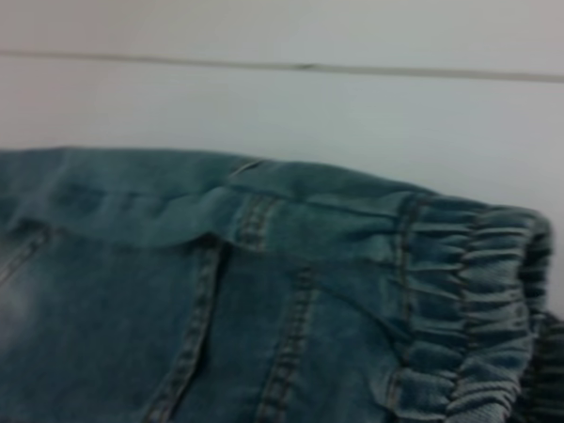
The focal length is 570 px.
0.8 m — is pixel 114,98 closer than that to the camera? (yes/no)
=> Yes.
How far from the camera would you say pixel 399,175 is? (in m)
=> 0.277 m.
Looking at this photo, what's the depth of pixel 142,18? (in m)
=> 0.396 m.
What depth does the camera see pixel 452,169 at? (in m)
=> 0.271 m.
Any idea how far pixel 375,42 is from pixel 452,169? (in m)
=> 0.097 m.
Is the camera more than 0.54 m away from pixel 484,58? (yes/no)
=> No.
